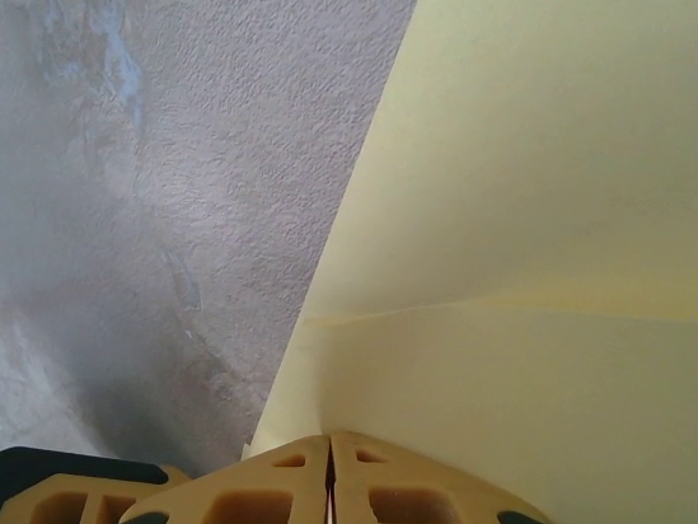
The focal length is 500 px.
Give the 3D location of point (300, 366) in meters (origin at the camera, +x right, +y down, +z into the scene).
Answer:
(-0.009, 0.019, 0.091)

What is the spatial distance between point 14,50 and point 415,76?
0.363 feet

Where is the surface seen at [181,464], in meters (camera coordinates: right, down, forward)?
(-0.047, 0.057, 0.137)

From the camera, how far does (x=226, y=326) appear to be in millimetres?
102

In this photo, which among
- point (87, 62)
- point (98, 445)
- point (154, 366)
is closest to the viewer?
point (87, 62)

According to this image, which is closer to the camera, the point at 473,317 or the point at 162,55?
the point at 473,317

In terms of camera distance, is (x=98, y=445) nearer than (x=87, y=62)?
No

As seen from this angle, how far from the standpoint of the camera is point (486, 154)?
59mm

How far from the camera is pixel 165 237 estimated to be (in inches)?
4.13

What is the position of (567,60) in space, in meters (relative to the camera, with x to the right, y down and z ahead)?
(0.022, -0.020, 0.051)

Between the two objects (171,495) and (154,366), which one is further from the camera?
(154,366)

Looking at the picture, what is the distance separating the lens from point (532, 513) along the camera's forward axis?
0.211 ft

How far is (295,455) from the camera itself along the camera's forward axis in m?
0.08

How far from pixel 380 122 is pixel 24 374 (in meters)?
0.21

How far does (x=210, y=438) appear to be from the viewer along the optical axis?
12.2cm

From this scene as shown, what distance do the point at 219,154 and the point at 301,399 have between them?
0.05 m

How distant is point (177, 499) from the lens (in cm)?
6.6

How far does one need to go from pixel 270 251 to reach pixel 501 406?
4.5 centimetres

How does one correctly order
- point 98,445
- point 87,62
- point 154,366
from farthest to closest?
point 98,445, point 154,366, point 87,62

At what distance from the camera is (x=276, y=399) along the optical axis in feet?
0.32

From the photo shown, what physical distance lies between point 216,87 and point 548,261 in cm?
5.8

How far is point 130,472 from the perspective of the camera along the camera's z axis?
0.12 meters

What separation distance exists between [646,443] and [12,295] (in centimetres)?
20.2
